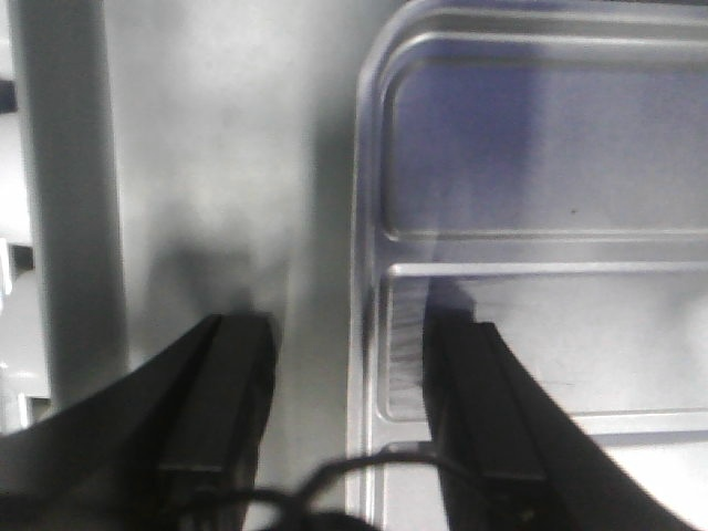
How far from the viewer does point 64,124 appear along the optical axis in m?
0.101

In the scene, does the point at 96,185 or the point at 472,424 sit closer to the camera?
the point at 472,424

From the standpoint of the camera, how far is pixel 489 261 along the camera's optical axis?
125mm

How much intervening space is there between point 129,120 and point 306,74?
0.126ft

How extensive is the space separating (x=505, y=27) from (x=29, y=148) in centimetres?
9.1

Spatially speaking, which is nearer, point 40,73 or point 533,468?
point 533,468

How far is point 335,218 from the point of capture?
0.121 m

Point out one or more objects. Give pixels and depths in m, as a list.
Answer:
- tray (531,145): 0.117 m

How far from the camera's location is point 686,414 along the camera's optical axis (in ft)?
0.463

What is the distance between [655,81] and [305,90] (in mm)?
73

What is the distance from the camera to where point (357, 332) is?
0.126m

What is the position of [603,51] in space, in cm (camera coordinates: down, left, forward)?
(-3.9, -5.4, 11.2)

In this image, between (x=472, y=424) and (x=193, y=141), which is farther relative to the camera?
(x=193, y=141)

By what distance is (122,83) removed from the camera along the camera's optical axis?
0.368 feet

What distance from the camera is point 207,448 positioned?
82mm

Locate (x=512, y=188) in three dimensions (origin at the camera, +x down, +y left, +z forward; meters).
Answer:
(-0.011, -0.038, 0.120)

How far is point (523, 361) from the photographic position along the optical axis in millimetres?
134

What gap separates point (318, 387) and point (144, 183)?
6.3 centimetres
